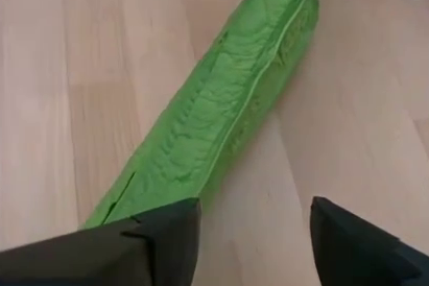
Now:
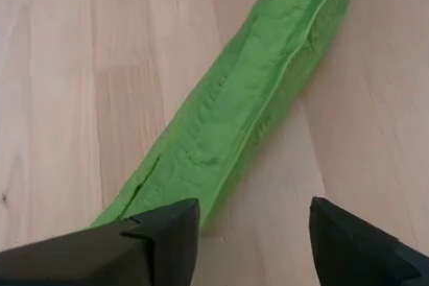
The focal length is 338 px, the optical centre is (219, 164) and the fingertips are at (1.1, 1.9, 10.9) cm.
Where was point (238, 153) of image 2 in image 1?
[211, 169]
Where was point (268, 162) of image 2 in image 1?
[242, 176]
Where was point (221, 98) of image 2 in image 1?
[193, 114]
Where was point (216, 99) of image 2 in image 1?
[189, 115]
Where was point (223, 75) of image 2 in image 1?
[196, 91]
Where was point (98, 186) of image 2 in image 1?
[73, 203]
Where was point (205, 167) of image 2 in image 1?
[178, 183]
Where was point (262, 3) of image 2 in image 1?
[232, 21]
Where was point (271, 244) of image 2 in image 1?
[249, 255]
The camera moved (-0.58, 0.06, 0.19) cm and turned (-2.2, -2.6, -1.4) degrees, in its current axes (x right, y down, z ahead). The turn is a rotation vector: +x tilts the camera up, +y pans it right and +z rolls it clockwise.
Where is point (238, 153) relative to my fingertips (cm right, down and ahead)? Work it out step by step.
Match in image 1: (211, 169)
Lens distortion: small
Without the rotation = (211, 169) rotated by (2.2, 2.6, 1.4) degrees = (226, 156)
Disparity in x = 226 − 238 = -12 px
Pixels from centre = 226 − 219 = 7 px
Depth = (focal length × move right − pixels from centre × move ahead) / disparity = (338 × (-0.58) − 7 × 0.19) / (-12) = (-196.04 − 1.33) / (-12) = -197.37 / (-12) = 16.4 cm
Right of the camera = (x − centre x) × depth / focal length = (238 − 219) × 16.4 / 338 = 0.9 cm
Down from the camera = (y − centre y) × depth / focal length = (153 − 164) × 16.4 / 338 = -0.5 cm
Offset = (right, down, depth) − fingertips = (0.9, -0.5, 16.4) − (1.1, 1.9, 10.9) = (-0.2, -2.4, 5.5) cm
Is that point where the fingertips would close? no
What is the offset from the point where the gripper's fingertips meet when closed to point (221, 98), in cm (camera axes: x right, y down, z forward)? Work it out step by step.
Match in image 1: (193, 114)
Lens distortion: small
Without the rotation = (193, 114) rotated by (2.2, 2.6, 1.4) degrees = (210, 100)
Disparity in x = 210 − 221 = -11 px
Pixels from centre = 210 − 219 = -9 px
Depth = (focal length × move right − pixels from centre × move ahead) / disparity = (338 × (-0.58) − (-9) × 0.19) / (-11) = (-196.04 − (-1.71)) / (-11) = -194.33 / (-11) = 17.7 cm
Right of the camera = (x − centre x) × depth / focal length = (221 − 219) × 17.7 / 338 = 0.1 cm
Down from the camera = (y − centre y) × depth / focal length = (98 − 164) × 17.7 / 338 = -3.5 cm
Offset = (right, down, depth) − fingertips = (0.1, -3.5, 17.7) − (1.1, 1.9, 10.9) = (-1.0, -5.4, 6.8) cm
Is that point where the fingertips would close? no
